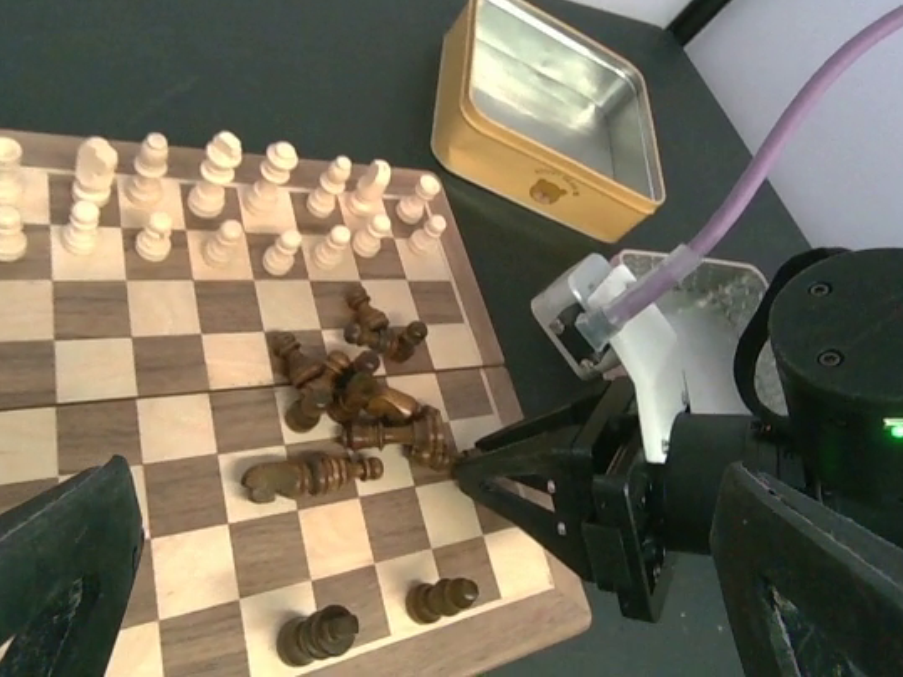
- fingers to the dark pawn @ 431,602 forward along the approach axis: 12 cm
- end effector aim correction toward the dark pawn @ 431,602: right 0 cm; down 17 cm
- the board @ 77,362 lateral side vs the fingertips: left
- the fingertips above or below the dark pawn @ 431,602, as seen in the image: above
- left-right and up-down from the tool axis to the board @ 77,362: left 15 cm; down 8 cm
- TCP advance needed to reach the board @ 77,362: 16 cm
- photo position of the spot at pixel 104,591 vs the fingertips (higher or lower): lower
